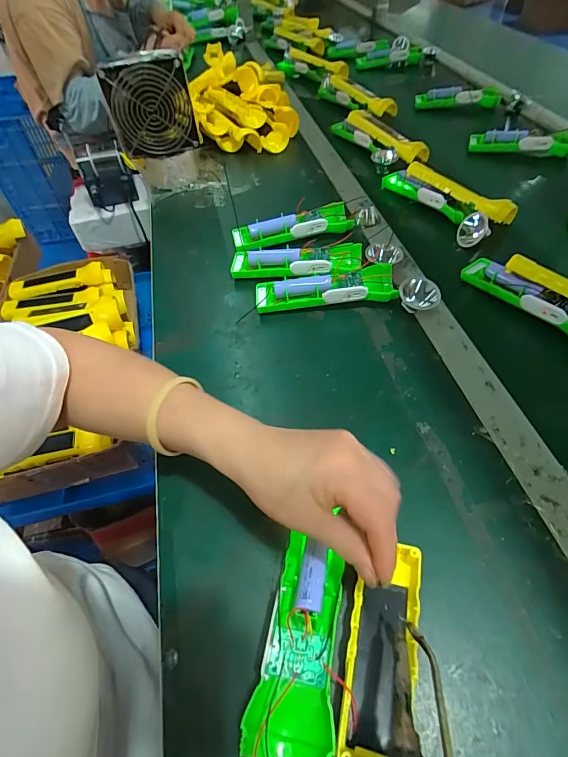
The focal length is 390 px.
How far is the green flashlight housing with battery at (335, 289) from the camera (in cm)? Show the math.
Edges: (255, 295), (393, 282)
Physical size ≈ 16.4 cm
Size in pixels = sqrt((393 - 255)^2 + (295 - 282)^2) = 139 px
Distance from the camera = focal length * physical size / size in pixels = 390 * 16.4 / 139 = 46.0 cm
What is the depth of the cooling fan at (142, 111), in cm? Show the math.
Edges: (137, 52), (168, 157)
Physical size ≈ 16.5 cm
Size in pixels = sqrt((168 - 137)^2 + (157 - 52)^2) = 109 px
Distance from the camera = focal length * physical size / size in pixels = 390 * 16.5 / 109 = 59.0 cm
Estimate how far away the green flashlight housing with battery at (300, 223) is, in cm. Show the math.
Edges: (233, 239), (349, 216)
Physical size ≈ 16.4 cm
Size in pixels = sqrt((349 - 233)^2 + (239 - 216)^2) = 118 px
Distance from the camera = focal length * physical size / size in pixels = 390 * 16.4 / 118 = 54.2 cm
